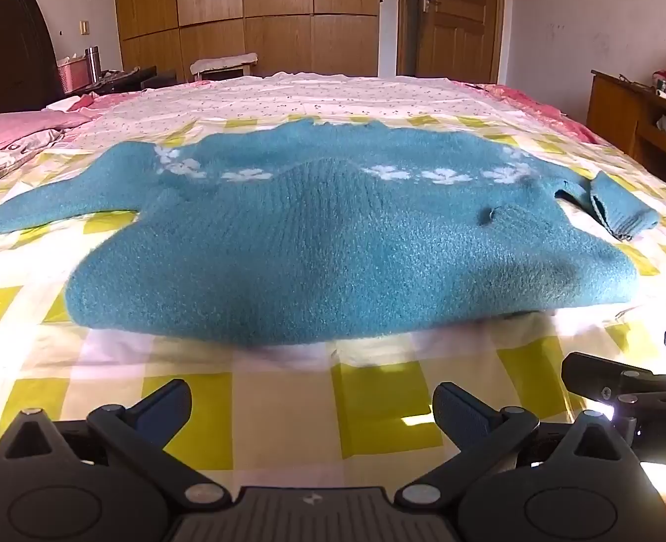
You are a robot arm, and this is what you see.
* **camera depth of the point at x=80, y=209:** 0.325 m.
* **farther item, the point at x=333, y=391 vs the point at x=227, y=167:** The point at x=227, y=167.
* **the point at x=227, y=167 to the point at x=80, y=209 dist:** 0.172 m.
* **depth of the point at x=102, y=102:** 1.112 m.
